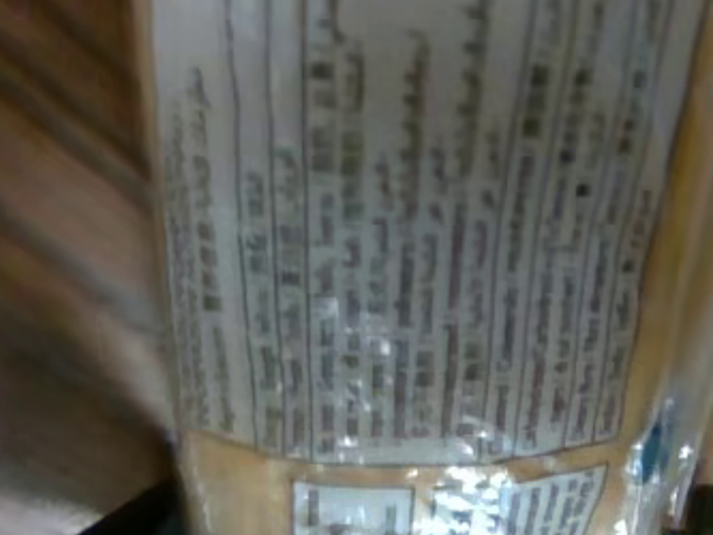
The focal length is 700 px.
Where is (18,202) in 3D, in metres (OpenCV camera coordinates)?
(-0.036, -0.007, 0.078)

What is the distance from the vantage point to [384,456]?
69 millimetres

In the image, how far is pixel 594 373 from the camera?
2.75 inches

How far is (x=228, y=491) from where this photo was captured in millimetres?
75

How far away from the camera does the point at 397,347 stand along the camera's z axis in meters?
0.064

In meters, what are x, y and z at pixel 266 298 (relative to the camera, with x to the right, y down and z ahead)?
(-0.008, 0.003, 0.063)

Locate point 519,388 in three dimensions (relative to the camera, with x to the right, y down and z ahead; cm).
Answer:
(1.6, 1.2, 6.8)

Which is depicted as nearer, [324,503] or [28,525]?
[324,503]

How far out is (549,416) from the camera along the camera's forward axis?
0.070 m

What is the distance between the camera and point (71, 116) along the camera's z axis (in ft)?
0.248

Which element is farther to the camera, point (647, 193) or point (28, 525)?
point (28, 525)

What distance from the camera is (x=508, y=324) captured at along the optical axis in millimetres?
65

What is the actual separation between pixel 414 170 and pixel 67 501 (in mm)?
69

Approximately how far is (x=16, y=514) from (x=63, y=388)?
0.020m

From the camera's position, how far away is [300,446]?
6.9 cm

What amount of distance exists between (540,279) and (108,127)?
4.8 cm

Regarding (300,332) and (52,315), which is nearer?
(300,332)

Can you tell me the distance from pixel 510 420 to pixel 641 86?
1.36 inches

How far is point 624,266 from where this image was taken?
0.215 ft
